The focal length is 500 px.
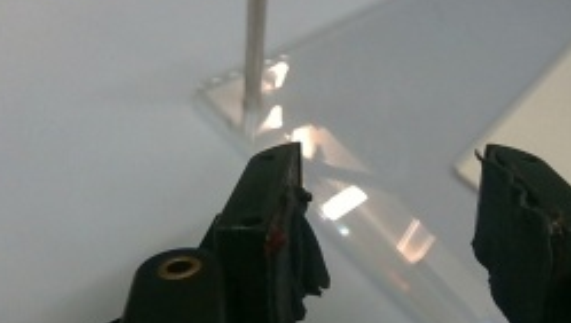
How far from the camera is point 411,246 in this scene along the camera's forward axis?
6.48 inches

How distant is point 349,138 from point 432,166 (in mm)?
34

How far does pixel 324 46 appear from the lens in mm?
225

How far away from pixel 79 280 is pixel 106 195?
29 mm

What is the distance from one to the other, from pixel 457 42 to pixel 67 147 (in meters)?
0.178

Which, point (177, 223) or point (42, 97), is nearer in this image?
point (177, 223)

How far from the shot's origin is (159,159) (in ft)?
0.583

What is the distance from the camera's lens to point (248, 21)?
22.1cm

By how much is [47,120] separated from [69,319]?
75 mm

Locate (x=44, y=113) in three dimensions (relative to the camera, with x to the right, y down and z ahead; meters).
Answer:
(-0.083, -0.017, 0.185)

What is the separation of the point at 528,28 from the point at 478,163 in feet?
0.362

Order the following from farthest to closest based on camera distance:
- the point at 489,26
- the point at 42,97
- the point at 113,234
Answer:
the point at 489,26 → the point at 42,97 → the point at 113,234

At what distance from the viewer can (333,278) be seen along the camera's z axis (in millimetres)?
155

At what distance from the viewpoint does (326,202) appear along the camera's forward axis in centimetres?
17.3

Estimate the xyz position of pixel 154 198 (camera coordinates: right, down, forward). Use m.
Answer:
(-0.042, 0.012, 0.167)

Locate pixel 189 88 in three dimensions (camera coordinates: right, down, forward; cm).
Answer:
(-3.7, -2.8, 20.0)

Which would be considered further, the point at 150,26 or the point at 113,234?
the point at 150,26

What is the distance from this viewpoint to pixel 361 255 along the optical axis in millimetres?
161

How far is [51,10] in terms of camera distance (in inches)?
8.64

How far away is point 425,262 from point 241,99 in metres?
0.094

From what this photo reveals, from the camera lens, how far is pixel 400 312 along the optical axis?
5.88 inches

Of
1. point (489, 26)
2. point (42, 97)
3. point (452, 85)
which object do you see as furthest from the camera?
point (489, 26)

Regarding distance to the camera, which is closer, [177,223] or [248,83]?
[177,223]
